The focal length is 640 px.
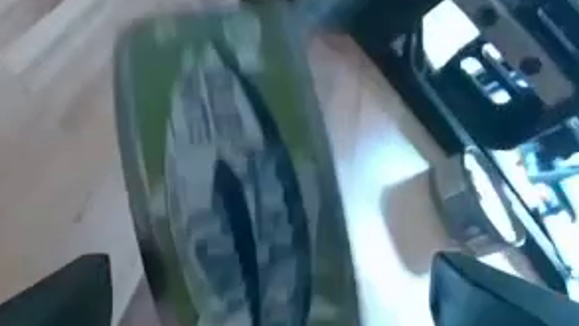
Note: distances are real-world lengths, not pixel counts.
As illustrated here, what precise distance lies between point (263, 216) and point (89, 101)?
15.5 centimetres

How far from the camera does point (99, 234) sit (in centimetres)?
21.5

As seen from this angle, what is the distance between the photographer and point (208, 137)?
112 mm

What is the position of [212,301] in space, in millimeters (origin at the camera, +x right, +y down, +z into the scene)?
(-14, 24, 111)

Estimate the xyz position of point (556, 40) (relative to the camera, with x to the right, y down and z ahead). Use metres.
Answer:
(0.078, -0.036, 0.199)

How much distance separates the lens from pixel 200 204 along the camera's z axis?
110 mm

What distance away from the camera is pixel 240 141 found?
0.112 m

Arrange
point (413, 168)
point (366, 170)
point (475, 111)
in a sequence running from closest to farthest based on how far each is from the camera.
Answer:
point (475, 111), point (366, 170), point (413, 168)

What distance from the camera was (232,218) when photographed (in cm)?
11.1

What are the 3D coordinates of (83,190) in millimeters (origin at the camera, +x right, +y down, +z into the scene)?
(-72, 10, 218)

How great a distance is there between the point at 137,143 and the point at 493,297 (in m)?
0.062

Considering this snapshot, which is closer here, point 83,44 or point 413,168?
point 83,44

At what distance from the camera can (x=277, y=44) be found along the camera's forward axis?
0.386 feet

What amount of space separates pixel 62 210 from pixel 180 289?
4.39 inches

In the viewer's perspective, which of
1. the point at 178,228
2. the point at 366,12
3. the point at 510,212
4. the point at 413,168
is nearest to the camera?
the point at 178,228

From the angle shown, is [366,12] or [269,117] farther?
[366,12]

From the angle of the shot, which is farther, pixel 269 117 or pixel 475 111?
pixel 475 111

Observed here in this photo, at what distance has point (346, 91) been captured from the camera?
0.475m

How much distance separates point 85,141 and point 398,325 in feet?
0.701

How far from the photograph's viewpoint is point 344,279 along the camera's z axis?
11.2 centimetres

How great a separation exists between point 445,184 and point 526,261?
18.4cm

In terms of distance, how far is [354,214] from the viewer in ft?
1.271

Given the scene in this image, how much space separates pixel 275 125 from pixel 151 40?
0.029 meters
